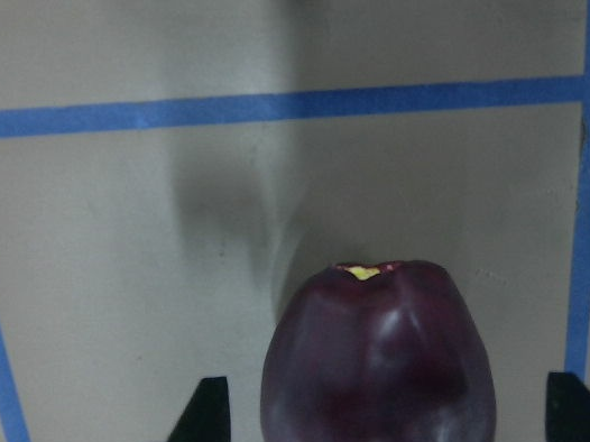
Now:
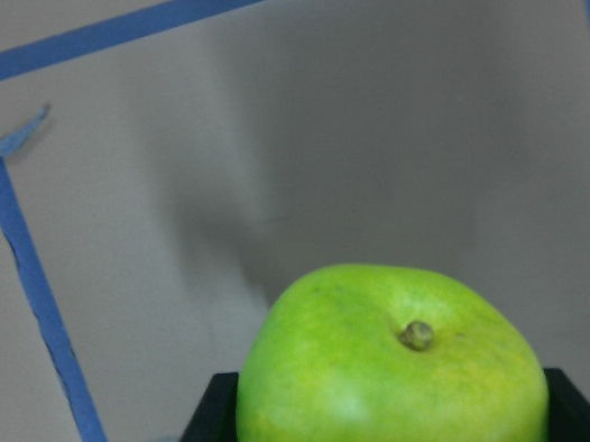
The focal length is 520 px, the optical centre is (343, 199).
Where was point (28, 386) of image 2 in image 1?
out of view
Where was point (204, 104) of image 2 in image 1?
out of view
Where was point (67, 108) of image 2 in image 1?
out of view
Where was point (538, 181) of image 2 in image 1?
out of view
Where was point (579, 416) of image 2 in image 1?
on the gripper
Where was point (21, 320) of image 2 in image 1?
out of view
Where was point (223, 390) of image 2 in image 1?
on the gripper
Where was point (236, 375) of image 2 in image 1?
on the gripper
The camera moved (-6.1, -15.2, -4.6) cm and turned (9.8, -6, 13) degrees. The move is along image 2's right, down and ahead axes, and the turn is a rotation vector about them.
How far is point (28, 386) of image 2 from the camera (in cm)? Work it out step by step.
Same point in image 1: out of view, so can't triangulate
Depth by eye ≈ 20.7 cm
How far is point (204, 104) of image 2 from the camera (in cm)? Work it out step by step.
Same point in image 1: out of view, so can't triangulate
Depth by eye ≈ 19.8 cm
